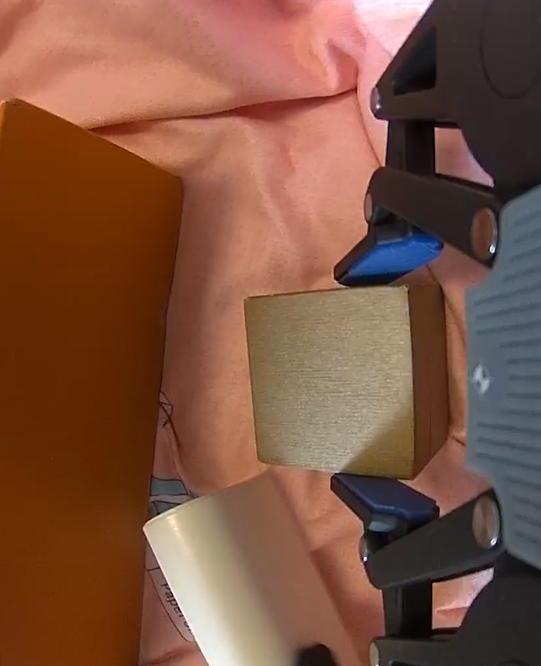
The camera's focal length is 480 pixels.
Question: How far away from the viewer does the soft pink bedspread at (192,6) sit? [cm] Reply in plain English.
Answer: 15.3 centimeters.

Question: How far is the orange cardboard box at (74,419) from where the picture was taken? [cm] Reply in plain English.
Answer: 16.7 centimeters, roughly.

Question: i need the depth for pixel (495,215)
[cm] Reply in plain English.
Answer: It's 5.9 centimeters away.

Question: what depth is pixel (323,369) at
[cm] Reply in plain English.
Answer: The depth is 13.5 centimeters.

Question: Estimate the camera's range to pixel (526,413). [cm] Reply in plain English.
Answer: About 5.2 centimeters.

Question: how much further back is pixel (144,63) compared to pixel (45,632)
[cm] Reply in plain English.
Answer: Around 3.4 centimeters deeper.

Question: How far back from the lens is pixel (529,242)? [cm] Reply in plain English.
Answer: That's 5.2 centimeters.

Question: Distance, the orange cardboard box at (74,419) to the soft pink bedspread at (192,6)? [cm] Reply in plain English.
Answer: They're about 16.1 centimeters apart.

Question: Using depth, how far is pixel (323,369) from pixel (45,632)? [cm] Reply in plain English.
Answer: Just about 15.1 centimeters.

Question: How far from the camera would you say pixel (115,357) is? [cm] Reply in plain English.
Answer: Estimated at 18.9 centimeters.

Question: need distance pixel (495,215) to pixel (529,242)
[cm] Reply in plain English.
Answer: It's about 0.9 centimeters.

